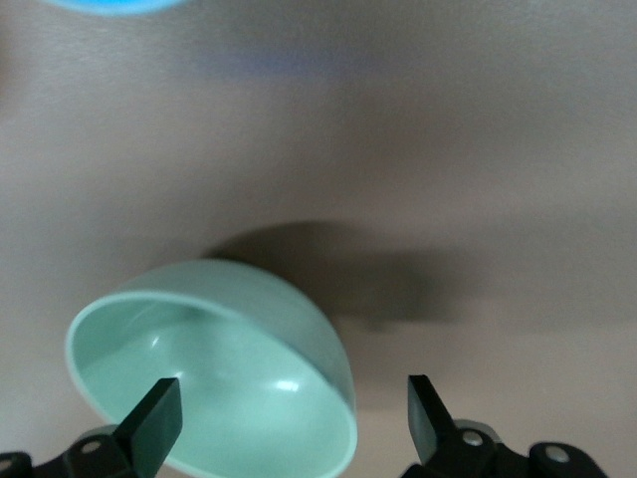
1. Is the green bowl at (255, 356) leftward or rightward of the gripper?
left
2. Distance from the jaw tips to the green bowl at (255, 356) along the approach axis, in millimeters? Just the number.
42
